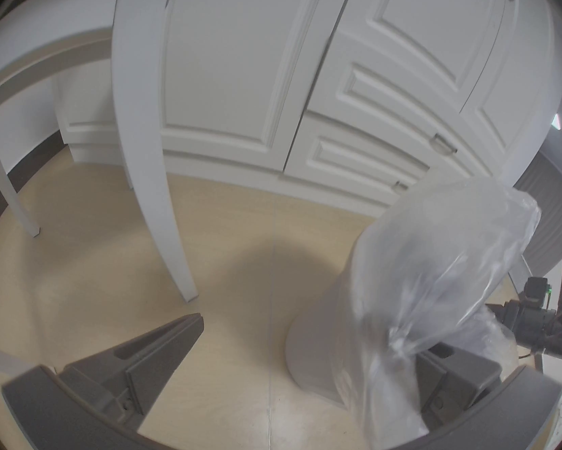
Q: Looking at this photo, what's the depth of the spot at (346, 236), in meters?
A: Somewhere near 0.504 m.
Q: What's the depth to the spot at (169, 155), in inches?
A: Close to 17.0 in.
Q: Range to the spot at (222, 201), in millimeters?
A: Approximately 466 mm.
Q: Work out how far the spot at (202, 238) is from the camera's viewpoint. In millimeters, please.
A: Roughly 371 mm from the viewpoint.
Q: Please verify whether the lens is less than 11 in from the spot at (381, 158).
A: no
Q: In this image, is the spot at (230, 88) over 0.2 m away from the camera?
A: yes
